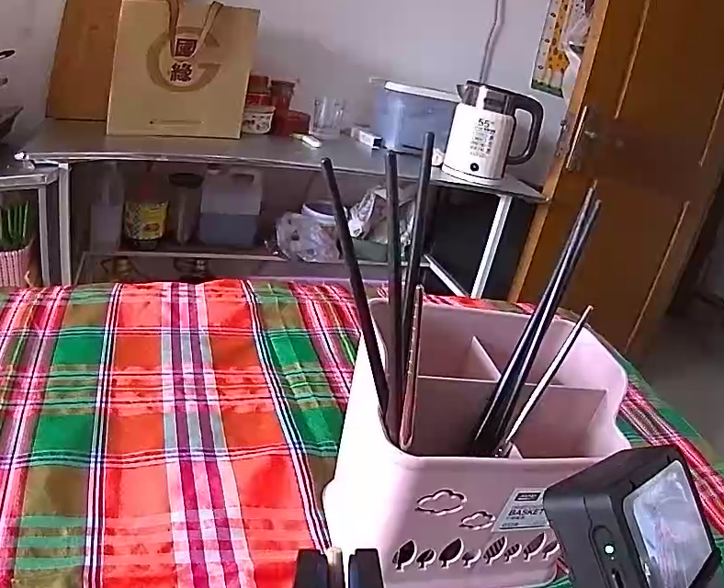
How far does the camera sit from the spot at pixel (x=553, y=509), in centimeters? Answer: Around 17.6 centimeters.
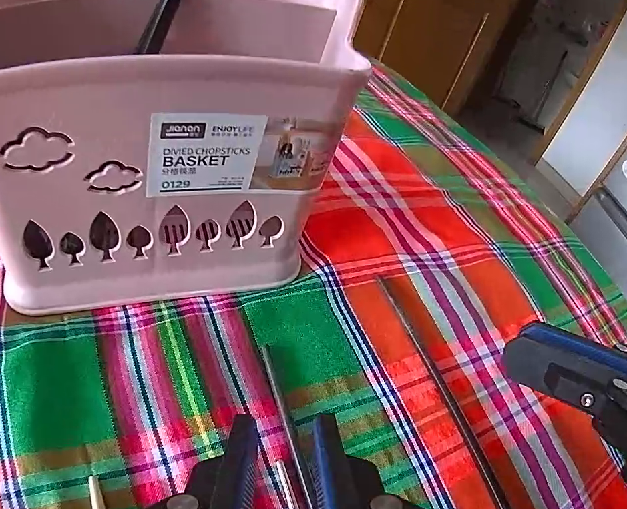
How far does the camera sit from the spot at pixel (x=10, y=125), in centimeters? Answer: Around 9.6 centimeters.
